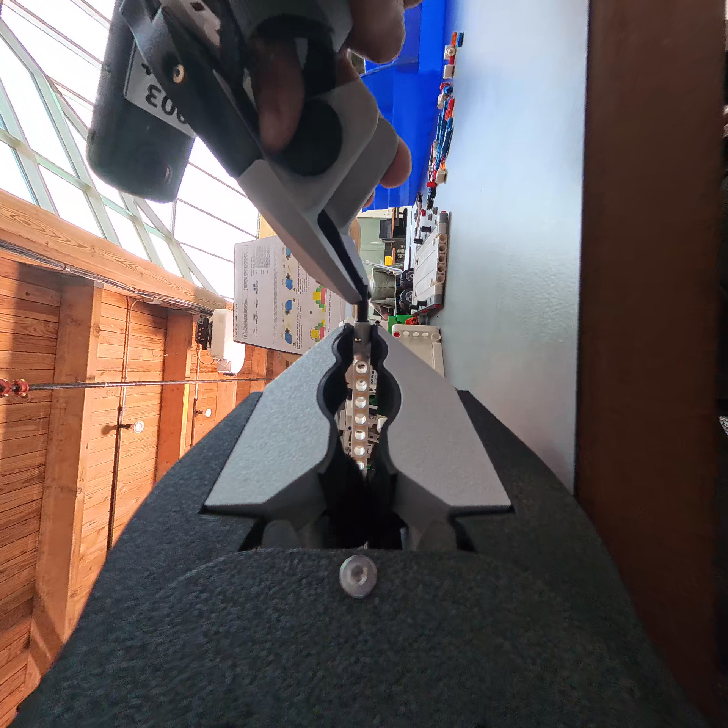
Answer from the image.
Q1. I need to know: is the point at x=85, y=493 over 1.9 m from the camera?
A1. yes

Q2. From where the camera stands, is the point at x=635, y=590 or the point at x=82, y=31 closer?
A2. From the camera's viewpoint, the closer of the point at x=635, y=590 and the point at x=82, y=31 is the point at x=635, y=590.

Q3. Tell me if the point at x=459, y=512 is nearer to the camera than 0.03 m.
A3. no

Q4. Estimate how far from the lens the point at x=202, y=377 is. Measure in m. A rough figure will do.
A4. The point at x=202, y=377 appears at a camera distance of 4.6 m.

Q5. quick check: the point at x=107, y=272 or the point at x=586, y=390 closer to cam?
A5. Of the point at x=107, y=272 and the point at x=586, y=390, nearest the camera position is the point at x=586, y=390.

